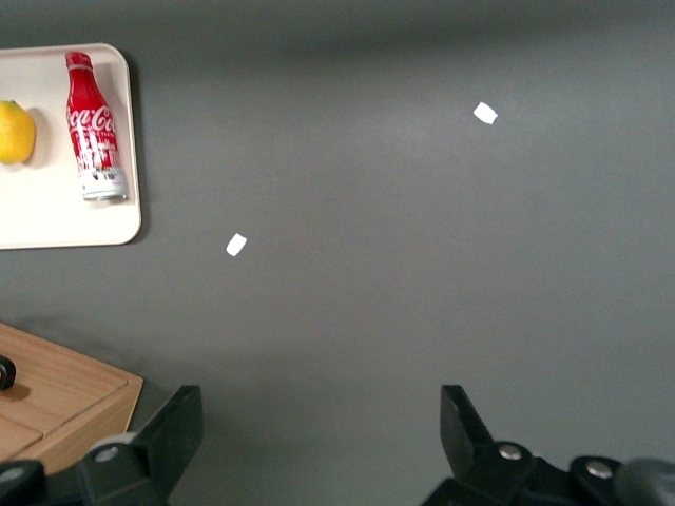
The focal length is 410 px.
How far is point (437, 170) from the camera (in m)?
0.538
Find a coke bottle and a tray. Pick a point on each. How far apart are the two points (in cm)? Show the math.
Coke bottle: at (92, 124), depth ≈ 50.9 cm
Tray: at (63, 227), depth ≈ 56.6 cm
Difference in the image plane ≈ 14.7 cm
Depth difference = 56.6 - 50.9 = 5.7 cm
Total distance = sqrt(difference in the image plane^2 + depth difference^2) = sqrt(14.7^2 + 5.7^2) = 15.8 cm
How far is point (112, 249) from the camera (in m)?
0.566
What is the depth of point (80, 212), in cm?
56.4
